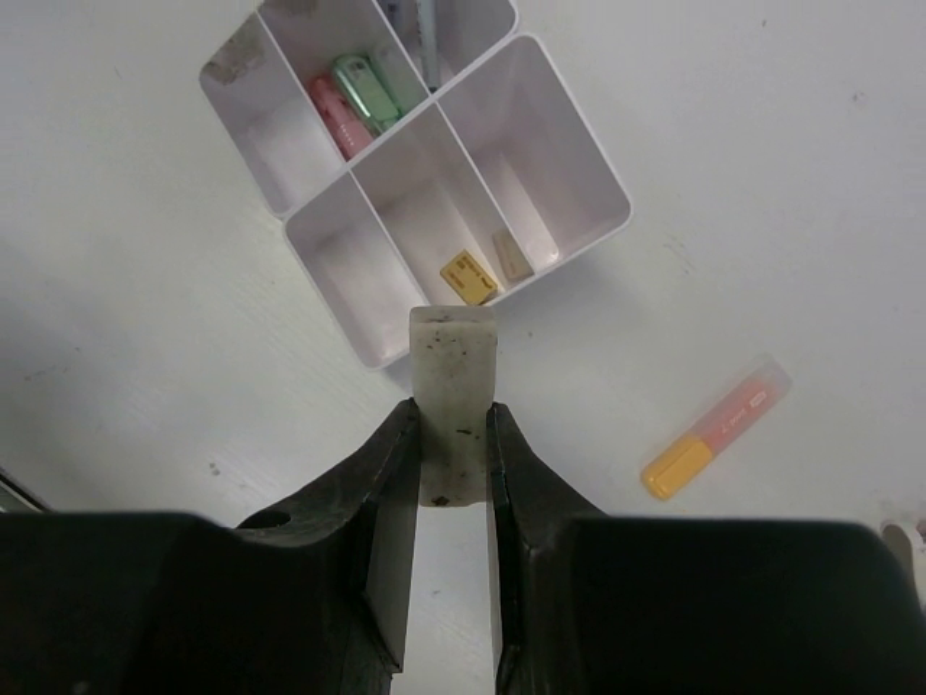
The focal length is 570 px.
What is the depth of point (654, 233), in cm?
38.1
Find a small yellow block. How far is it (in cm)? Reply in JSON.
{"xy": [465, 274], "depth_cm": 36.0}
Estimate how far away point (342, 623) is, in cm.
6.1
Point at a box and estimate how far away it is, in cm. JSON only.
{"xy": [486, 155], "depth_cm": 36.8}
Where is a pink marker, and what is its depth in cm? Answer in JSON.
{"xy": [352, 136], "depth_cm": 35.5}
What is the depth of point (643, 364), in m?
0.378
